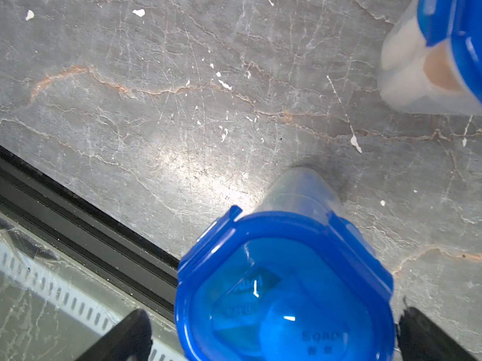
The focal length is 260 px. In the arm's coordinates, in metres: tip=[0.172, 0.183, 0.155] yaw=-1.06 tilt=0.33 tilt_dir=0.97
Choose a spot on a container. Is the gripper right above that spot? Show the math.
Container: pixel (312, 359)
Where the gripper would land: (301, 205)
Gap right in the picture ≈ 0.013 m
Gap up in the picture ≈ -0.010 m
Picture right, in the arm's axes = (cos(yaw), sin(yaw)) = (cos(-1.06), sin(-1.06)) = (0.489, -0.872)
Picture up, in the arm's axes = (-sin(yaw), cos(yaw)) = (0.872, 0.489)
Move = gap right · picture right + gap up · picture up = 0.013 · (0.489, -0.872) + (-0.010) · (0.872, 0.489) = (-0.002, -0.016) m
Target = tip + move = (0.172, 0.183) + (-0.002, -0.016) = (0.170, 0.167) m
Length of the move = √((-0.002)² + (-0.016)²) = 0.016 m
Lined up (within 0.02 m)? 0.016 < 0.02, so yes
